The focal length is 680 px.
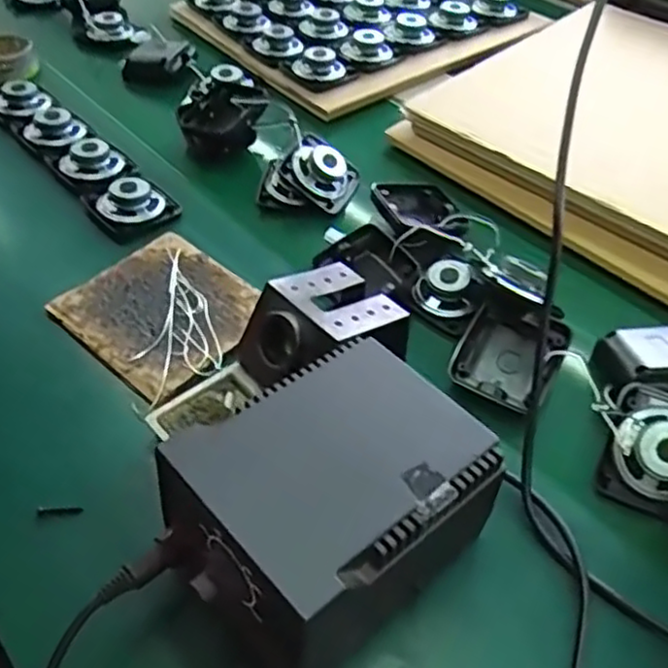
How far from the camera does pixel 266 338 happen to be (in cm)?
41.9

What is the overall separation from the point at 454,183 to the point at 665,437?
0.330m

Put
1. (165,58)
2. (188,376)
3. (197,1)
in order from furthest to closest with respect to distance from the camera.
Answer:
(197,1), (165,58), (188,376)

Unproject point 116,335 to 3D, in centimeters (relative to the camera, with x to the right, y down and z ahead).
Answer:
(-15.6, 0.1, 48.9)

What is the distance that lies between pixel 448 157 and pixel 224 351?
12.31 inches

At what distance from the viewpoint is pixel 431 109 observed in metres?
0.669

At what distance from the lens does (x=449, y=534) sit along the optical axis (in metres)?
0.383

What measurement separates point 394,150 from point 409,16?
22.8cm

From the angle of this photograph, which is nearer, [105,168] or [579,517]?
[579,517]

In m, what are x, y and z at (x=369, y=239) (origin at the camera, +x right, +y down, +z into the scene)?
(0.029, -0.078, 0.560)

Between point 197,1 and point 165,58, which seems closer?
point 165,58

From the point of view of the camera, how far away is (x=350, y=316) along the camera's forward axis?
1.383 feet

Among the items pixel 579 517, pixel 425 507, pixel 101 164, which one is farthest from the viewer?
pixel 101 164

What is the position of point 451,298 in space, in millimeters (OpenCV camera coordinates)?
(91, -27, 525)

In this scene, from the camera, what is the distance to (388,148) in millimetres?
680

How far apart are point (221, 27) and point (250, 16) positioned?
0.037 metres

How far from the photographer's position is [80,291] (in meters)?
0.515

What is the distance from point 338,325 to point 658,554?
0.735 ft

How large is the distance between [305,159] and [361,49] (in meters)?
0.227

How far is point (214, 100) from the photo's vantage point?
2.223ft

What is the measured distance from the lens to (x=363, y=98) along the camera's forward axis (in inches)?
28.59

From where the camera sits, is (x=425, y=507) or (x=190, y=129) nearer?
(x=425, y=507)

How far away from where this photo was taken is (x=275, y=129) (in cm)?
67.0
